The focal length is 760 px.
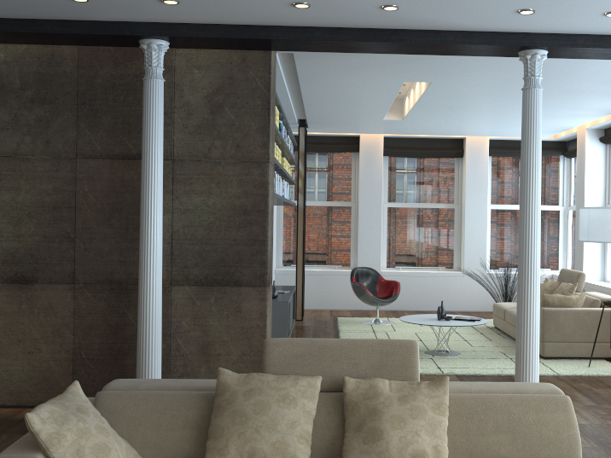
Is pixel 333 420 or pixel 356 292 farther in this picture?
pixel 356 292

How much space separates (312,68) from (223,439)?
4.55 m

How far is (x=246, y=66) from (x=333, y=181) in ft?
23.7

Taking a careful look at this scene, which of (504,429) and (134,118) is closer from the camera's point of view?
(504,429)

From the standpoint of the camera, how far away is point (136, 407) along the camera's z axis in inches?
146

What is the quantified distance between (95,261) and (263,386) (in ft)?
9.85

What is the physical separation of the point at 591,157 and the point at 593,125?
0.56 metres

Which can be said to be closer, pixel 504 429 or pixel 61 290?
pixel 504 429

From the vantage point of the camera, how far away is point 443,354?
28.1 ft

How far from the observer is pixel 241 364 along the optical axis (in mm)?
6159

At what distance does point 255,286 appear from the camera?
6149mm

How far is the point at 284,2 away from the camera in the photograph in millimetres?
5078

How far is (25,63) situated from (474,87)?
4438mm

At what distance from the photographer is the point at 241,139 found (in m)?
6.14

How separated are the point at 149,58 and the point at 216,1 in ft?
3.25

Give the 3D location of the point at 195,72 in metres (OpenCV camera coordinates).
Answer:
(-0.88, -1.25, 6.14)

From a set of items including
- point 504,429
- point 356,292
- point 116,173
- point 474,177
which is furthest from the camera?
point 474,177

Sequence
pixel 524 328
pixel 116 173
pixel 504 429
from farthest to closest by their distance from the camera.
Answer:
pixel 116 173 > pixel 524 328 > pixel 504 429

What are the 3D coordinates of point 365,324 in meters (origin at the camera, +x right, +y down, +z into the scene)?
(0.88, 1.40, 11.05)

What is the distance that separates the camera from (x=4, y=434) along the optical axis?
5478mm

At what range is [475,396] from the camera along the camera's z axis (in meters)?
3.73

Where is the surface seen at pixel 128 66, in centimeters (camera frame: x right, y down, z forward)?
(-141, -130, 615)

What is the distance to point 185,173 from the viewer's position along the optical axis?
6.15m
